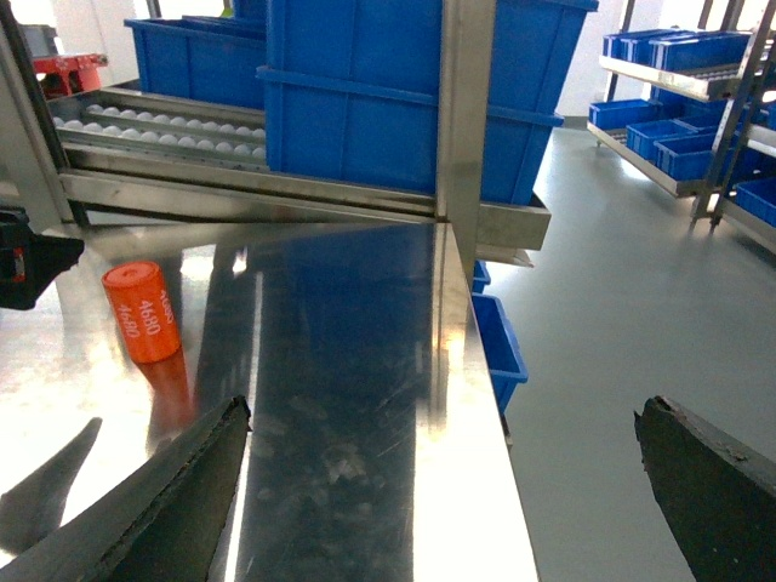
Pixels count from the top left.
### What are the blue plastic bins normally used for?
Storing and carrying items

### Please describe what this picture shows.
An orange cylinder printed with the number 4680 stands on a shiny table, with black gripper fingers in the foreground and blue bins on metal racks in the background.

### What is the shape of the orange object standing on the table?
The orange object is cylindrical.

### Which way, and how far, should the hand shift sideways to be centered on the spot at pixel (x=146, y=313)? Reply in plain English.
0.234 m to the left, roughly.

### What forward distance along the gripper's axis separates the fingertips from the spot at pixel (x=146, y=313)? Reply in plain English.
Around 0.280 m to go.

